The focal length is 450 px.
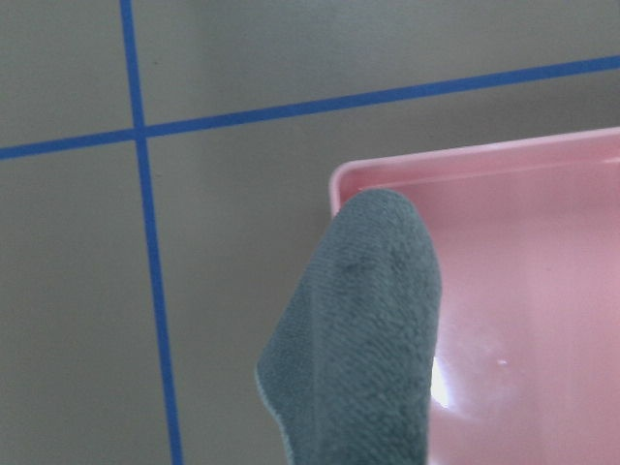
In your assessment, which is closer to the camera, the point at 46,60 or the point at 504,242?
the point at 504,242

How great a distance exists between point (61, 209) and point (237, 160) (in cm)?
16.2

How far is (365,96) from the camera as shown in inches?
14.33

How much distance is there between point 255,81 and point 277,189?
0.298 feet

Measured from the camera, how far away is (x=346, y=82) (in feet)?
1.196

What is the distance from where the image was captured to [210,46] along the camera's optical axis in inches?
14.67

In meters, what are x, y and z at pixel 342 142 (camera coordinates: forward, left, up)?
(0.367, -0.026, 0.072)

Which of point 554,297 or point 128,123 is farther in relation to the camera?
point 128,123

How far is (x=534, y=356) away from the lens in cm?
35.7

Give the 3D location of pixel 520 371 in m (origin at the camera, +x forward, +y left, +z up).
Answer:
(0.358, -0.167, -0.112)

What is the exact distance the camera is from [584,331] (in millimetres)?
352

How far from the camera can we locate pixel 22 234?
39.4 centimetres

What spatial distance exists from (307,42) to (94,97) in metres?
0.188

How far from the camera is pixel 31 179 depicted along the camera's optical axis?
1.282 ft

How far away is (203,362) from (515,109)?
13.01 inches

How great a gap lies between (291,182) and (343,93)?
8.4cm

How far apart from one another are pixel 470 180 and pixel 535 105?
0.078 metres

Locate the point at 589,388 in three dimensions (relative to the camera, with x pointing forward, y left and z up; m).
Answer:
(0.354, -0.220, -0.125)

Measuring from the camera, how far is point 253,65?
0.370 m

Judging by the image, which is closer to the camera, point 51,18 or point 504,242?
point 504,242

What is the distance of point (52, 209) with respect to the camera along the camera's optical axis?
39.0 cm
